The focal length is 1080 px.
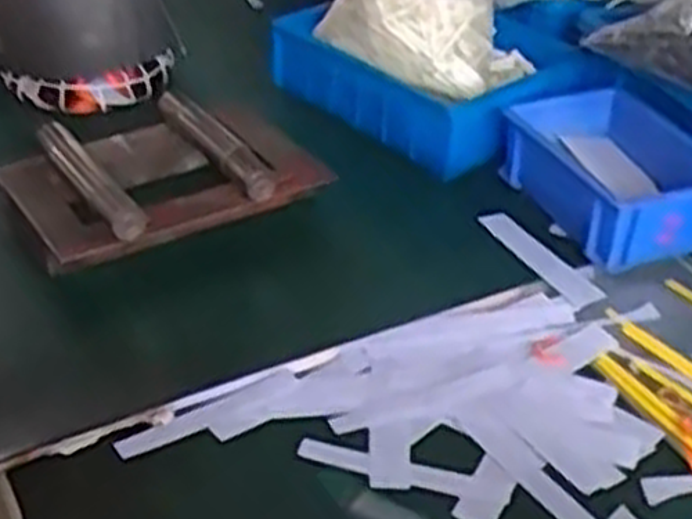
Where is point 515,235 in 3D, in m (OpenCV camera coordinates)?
(0.113, -0.016, 0.744)

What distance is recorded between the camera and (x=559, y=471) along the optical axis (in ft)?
1.91

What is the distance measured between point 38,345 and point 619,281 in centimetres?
36.4

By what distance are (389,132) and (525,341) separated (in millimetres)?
230

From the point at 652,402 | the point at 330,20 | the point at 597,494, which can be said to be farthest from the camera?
the point at 330,20

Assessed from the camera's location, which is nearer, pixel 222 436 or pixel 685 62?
pixel 222 436

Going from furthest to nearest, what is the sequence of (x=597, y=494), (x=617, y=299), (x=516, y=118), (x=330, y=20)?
(x=330, y=20) → (x=516, y=118) → (x=617, y=299) → (x=597, y=494)

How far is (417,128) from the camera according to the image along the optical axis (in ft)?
2.63

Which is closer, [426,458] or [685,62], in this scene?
[426,458]

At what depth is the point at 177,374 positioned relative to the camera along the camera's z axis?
603 mm

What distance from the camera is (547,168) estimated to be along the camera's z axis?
801mm

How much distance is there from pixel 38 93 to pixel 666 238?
1.649 feet

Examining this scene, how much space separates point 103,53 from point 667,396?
0.53m

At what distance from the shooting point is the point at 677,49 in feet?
2.39

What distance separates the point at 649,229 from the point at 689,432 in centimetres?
14.2

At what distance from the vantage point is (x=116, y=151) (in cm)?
77.0

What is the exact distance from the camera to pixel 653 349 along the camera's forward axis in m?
0.67

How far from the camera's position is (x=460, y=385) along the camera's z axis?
0.62 metres

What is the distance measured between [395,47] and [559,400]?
0.32 meters

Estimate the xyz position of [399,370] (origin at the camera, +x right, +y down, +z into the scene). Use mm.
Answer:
(30, 64, 632)

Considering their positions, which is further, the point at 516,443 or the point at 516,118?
the point at 516,118

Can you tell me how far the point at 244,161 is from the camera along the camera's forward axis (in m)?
0.72

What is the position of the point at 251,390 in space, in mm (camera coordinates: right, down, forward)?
(-53, 73, 602)
